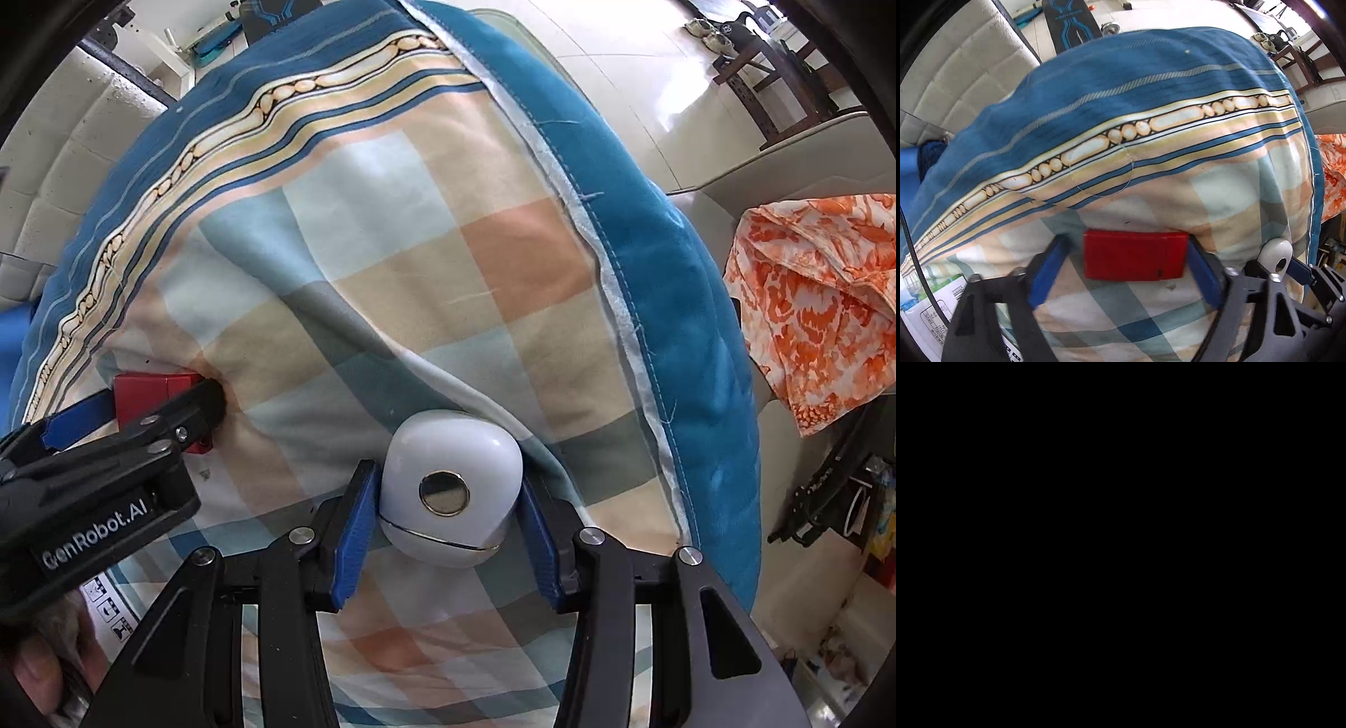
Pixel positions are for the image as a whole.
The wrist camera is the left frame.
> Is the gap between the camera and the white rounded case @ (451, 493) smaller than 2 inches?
no
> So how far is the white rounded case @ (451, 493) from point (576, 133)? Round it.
I'd say 4 inches.
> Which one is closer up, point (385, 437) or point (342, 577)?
Looks like point (342, 577).
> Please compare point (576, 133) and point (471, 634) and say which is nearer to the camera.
It looks like point (576, 133) is nearer.
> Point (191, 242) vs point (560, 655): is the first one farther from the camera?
no
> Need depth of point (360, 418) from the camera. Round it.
4 inches from the camera.
